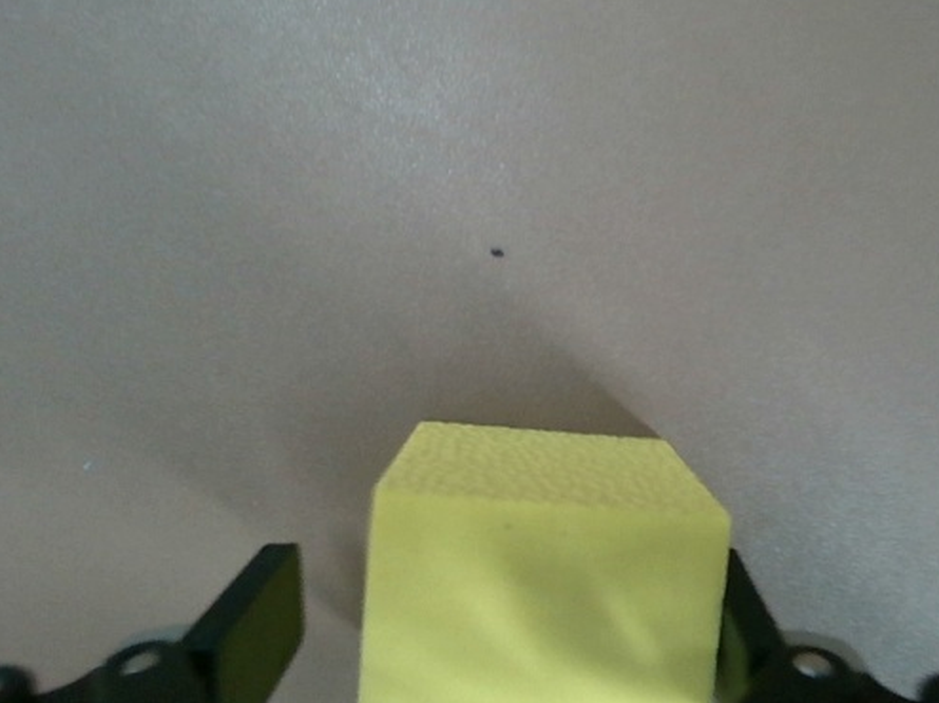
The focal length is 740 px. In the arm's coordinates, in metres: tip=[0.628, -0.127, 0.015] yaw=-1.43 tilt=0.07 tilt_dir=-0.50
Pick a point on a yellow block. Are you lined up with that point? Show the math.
Yellow block: at (540, 588)
Where the gripper would land: (499, 600)
Gap right in the image ≈ 0.008 m
Gap up in the image ≈ 0.018 m
Image right, in the arm's axes = (cos(yaw), sin(yaw)) = (cos(-1.43), sin(-1.43)) = (0.140, -0.990)
Image up, in the arm's axes = (-sin(yaw), cos(yaw)) = (0.990, 0.140)
Move = gap right * image right + gap up * image up = 0.008 * (0.140, -0.990) + 0.018 * (0.990, 0.140) = (0.019, -0.005) m
Goal = tip + move = (0.628, -0.127) + (0.019, -0.005) = (0.647, -0.132) m
Distance to move = sqrt(0.019^2 + (-0.005)^2) = 0.01965 m
Lined up (within 0.02 m)? 0.01965 < 0.02, so yes
